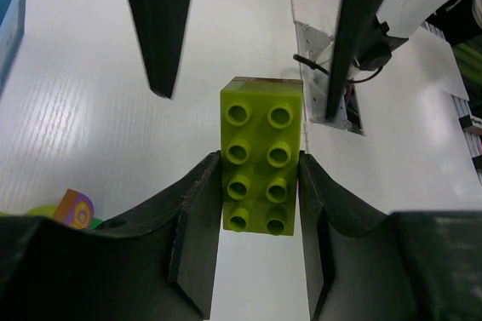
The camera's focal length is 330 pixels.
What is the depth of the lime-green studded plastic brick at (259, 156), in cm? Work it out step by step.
Actual size ≈ 3.0 cm
Endpoints: (222, 154), (297, 158)
Size in the image = √((297 - 222)² + (158 - 154)²) = 75 px
Depth = focal length · actual size / size in the image = 330 · 3.0 / 75 = 13.2 cm
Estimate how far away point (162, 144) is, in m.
0.376
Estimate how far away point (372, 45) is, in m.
0.463
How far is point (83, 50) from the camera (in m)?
0.368
